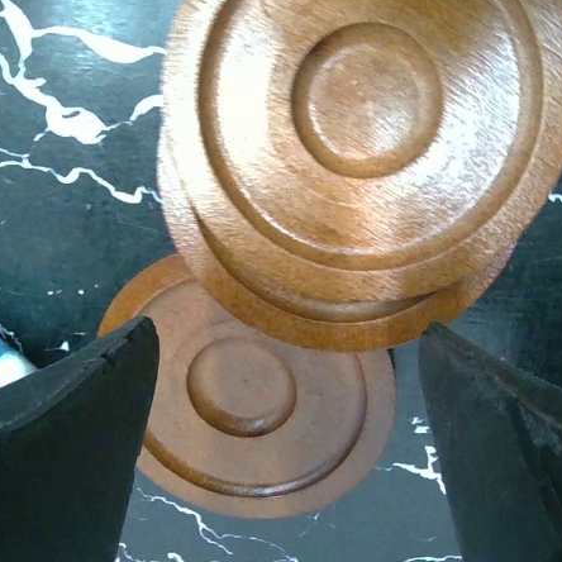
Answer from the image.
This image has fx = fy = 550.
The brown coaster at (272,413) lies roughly 2.4 in from the fingertips.
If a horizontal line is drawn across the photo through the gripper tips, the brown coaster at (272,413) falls below it.
